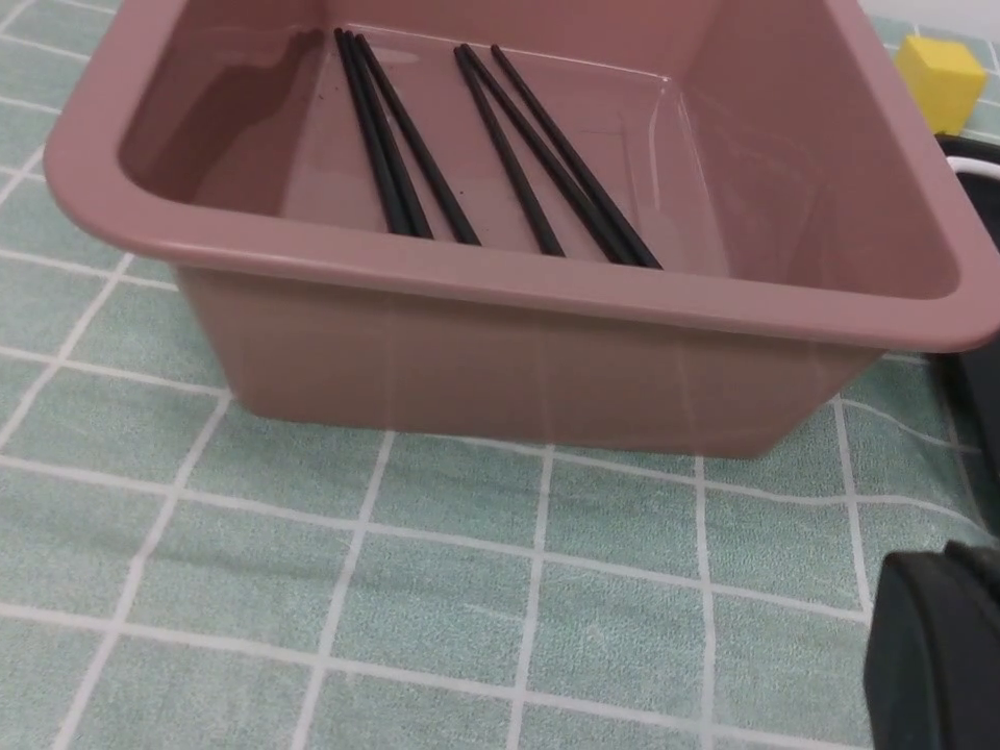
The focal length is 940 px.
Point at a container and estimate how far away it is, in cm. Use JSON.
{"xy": [727, 102], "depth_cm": 41.0}
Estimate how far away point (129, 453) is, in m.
0.254
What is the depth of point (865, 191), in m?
0.295
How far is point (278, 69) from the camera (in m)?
0.346
